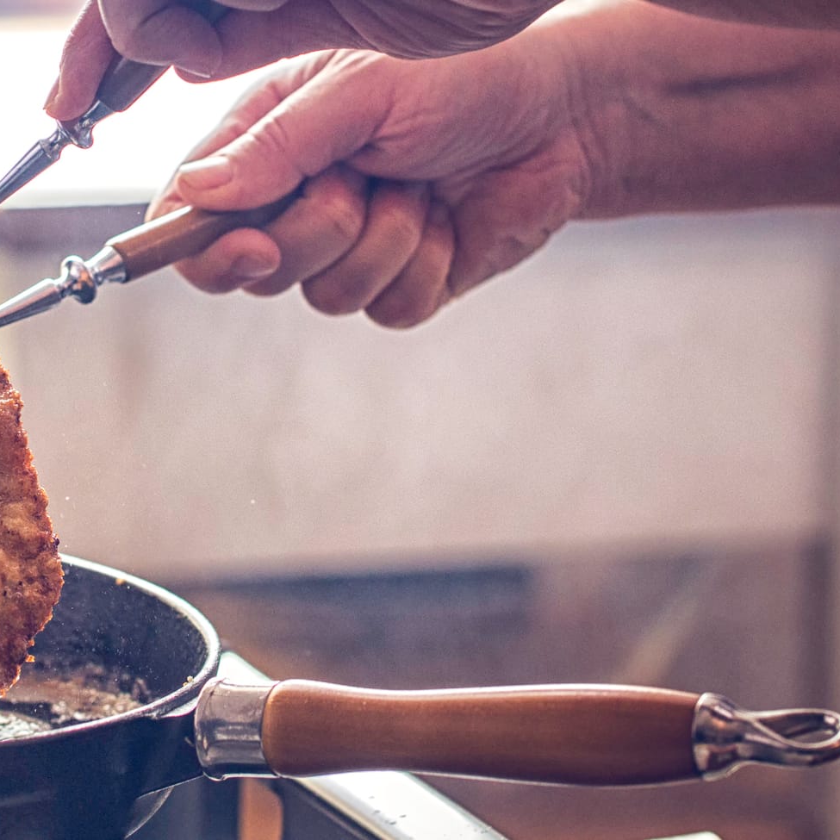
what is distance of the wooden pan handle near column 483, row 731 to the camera 563 millimetres.
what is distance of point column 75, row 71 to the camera 677 millimetres.
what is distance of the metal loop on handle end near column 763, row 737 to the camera 528 millimetres.
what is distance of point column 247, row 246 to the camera 773 millimetres.
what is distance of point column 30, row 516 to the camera 641 millimetres.
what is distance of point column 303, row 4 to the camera 672 millimetres.
